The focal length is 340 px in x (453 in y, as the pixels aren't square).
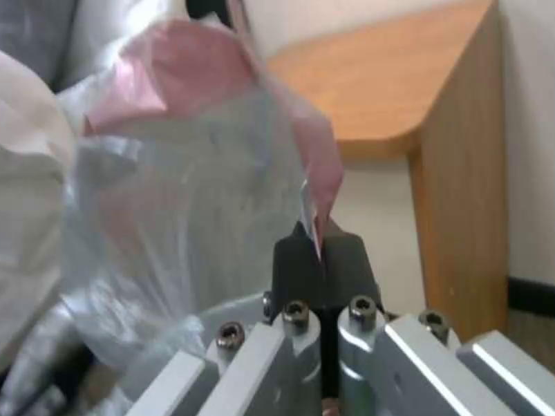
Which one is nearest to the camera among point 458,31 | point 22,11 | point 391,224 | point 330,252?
point 330,252

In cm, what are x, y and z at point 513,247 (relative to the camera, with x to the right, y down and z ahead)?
(41.4, 5.2, 56.9)

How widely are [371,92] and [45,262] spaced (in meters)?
0.404

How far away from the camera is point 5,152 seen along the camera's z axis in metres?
0.342

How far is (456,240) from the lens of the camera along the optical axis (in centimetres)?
33.4

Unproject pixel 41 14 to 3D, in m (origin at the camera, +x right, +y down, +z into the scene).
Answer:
(-0.368, -0.228, 0.529)

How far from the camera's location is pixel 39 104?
0.374 metres

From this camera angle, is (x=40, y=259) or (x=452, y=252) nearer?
(x=452, y=252)

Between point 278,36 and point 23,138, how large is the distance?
472mm

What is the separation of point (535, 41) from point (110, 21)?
65.6cm

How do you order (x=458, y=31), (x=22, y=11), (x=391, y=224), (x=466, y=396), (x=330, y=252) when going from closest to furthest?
(x=466, y=396) < (x=330, y=252) < (x=391, y=224) < (x=458, y=31) < (x=22, y=11)

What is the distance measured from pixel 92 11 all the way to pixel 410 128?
1.910 feet

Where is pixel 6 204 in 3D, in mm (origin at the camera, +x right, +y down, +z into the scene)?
(-295, -3, 377)

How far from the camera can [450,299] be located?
334 mm

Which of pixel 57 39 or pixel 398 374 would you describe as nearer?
pixel 398 374

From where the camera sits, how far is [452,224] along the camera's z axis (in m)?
0.321

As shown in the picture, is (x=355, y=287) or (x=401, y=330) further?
(x=355, y=287)

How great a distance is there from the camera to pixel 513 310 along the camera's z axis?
0.602 meters

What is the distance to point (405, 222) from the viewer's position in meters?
0.286

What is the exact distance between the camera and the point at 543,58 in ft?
1.410

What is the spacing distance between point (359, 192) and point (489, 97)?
242 millimetres

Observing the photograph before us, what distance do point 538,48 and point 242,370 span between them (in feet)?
1.761

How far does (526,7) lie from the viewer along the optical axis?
0.418 meters
